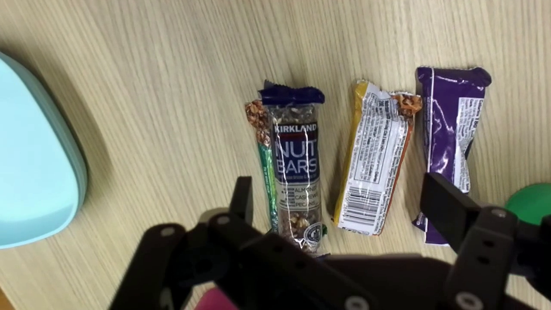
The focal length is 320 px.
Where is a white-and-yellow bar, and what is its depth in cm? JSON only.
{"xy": [371, 159], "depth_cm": 24.5}
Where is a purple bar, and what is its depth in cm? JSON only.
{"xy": [443, 125], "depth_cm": 22.9}
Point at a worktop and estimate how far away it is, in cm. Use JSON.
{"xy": [172, 107], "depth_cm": 27.3}
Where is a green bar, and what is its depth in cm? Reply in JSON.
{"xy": [266, 167], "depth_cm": 26.0}
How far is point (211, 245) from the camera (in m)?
0.11
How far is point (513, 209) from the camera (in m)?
0.25
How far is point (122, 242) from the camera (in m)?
0.33
